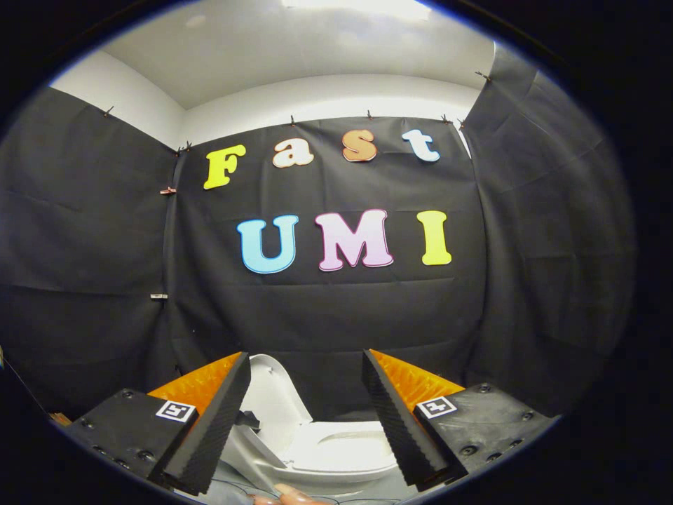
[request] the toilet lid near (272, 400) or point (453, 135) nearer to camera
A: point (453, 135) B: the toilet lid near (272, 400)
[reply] B
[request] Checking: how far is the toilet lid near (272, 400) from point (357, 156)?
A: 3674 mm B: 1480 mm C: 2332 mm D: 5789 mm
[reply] B
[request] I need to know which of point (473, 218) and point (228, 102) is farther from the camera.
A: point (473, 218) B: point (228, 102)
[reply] B
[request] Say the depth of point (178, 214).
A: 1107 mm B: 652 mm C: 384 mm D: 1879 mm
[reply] A
